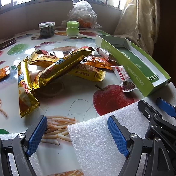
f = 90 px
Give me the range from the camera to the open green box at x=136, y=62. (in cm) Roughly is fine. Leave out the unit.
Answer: 27
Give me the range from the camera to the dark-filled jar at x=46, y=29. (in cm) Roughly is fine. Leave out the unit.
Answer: 30
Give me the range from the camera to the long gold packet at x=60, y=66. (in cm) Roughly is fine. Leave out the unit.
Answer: 15
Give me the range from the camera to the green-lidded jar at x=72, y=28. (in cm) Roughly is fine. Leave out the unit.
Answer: 31
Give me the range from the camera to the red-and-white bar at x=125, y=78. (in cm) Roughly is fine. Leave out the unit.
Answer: 17
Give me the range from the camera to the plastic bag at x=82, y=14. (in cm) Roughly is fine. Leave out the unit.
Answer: 41
